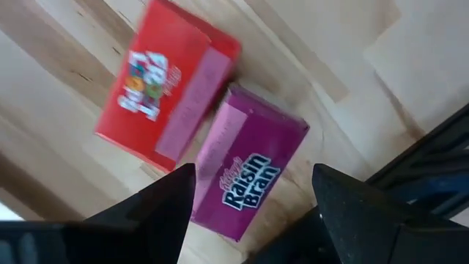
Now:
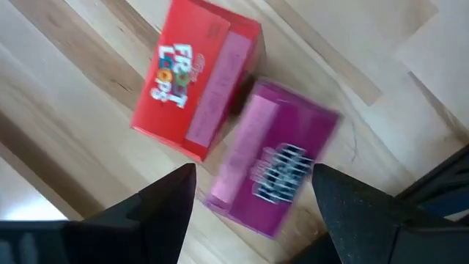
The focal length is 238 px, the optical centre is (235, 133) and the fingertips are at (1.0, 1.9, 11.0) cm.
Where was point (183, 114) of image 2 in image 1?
[153, 126]
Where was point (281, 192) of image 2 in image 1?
[249, 200]
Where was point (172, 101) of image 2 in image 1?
[142, 112]
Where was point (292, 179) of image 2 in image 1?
[260, 187]
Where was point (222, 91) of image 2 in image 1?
[196, 107]
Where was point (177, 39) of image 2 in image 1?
[152, 48]
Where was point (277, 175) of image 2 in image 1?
[246, 184]
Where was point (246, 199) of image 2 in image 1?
[214, 207]
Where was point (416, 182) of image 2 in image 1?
[376, 173]
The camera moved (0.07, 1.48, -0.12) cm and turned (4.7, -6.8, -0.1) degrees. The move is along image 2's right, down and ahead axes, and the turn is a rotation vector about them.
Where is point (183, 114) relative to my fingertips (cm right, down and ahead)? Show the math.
Same point in image 1: (153, 126)
Lens distortion: small
Corrected for the turn = (153, 126) rotated by (-4.7, 6.8, 0.1) degrees = (183, 145)
Parallax in y = 145 - 114 = 31 px
Pixels from centre = 145 - 133 = 12 px
Depth = (focal length * move down - pixels from centre * move ahead) / parallax = (238 * 1.48 - 12 * (-0.12)) / 31 = (352.24 - (-1.44)) / 31 = 353.68 / 31 = 11.4 cm
Right of the camera = (x - centre x) * depth / focal length = (183 - 235) * 11.4 / 238 = -2.5 cm
Down from the camera = (y - centre y) * depth / focal length = (114 - 133) * 11.4 / 238 = -0.9 cm
From the fingertips = (right, down, depth) - fingertips = (-2.5, -0.9, 11.4) - (1.0, 1.9, 11.0) = (-3.5, -2.8, 0.4) cm
Between the fingers? no
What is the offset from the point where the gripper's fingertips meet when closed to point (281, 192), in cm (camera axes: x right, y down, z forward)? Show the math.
Same point in image 1: (249, 200)
Lens distortion: small
Corrected for the turn = (249, 200) rotated by (-4.7, 6.8, 0.1) degrees = (278, 223)
Parallax in y = 223 - 192 = 31 px
Pixels from centre = 223 - 133 = 90 px
Depth = (focal length * move down - pixels from centre * move ahead) / parallax = (238 * 1.48 - 90 * (-0.12)) / 31 = (352.24 - (-10.8)) / 31 = 363.04 / 31 = 11.7 cm
Right of the camera = (x - centre x) * depth / focal length = (281 - 235) * 11.7 / 238 = 2.3 cm
Down from the camera = (y - centre y) * depth / focal length = (192 - 133) * 11.7 / 238 = 2.9 cm
From the fingertips = (right, down, depth) - fingertips = (2.3, 2.9, 11.7) - (1.0, 1.9, 11.0) = (1.3, 1.0, 0.7) cm
Between the fingers? maybe
